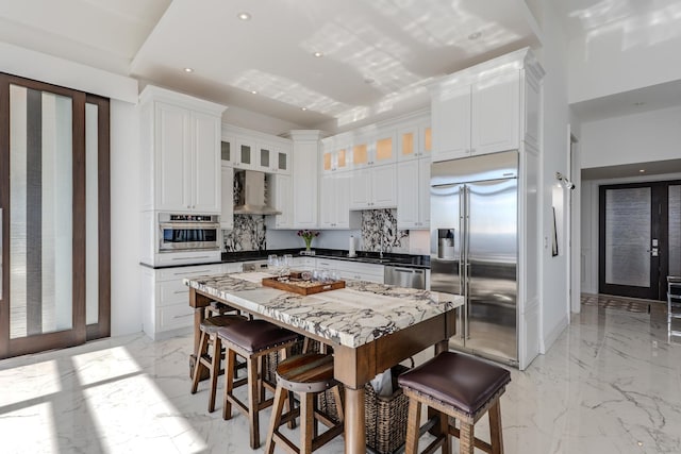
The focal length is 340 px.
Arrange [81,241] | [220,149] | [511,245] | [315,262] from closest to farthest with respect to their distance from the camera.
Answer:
[511,245] → [81,241] → [220,149] → [315,262]

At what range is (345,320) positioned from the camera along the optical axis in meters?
1.53

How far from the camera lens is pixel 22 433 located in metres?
2.15

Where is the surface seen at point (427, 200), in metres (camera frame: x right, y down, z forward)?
(1.09, -0.34, 4.28)

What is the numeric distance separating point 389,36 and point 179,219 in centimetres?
313

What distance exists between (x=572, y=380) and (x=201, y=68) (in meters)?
4.84

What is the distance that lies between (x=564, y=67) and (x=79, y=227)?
5966 millimetres

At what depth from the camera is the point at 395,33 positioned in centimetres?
315

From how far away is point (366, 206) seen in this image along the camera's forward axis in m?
4.95

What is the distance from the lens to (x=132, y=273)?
13.5 feet

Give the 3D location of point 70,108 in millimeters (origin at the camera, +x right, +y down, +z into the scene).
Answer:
(-2911, -1275, 3664)

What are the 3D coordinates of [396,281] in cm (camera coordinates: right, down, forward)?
(70, 68, 424)

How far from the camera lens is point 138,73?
13.1ft

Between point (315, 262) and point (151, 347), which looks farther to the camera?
point (315, 262)

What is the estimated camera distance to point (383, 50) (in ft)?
11.4

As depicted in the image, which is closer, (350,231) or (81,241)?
(81,241)

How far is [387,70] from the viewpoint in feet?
12.9

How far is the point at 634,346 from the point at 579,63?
11.2 ft

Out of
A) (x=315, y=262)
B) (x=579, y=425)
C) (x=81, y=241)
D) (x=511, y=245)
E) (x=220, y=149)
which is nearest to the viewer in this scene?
(x=579, y=425)

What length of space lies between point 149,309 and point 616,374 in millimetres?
4781

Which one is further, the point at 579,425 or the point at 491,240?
the point at 491,240

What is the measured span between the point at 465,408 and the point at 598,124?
5.65 meters

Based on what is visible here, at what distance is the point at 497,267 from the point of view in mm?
3217
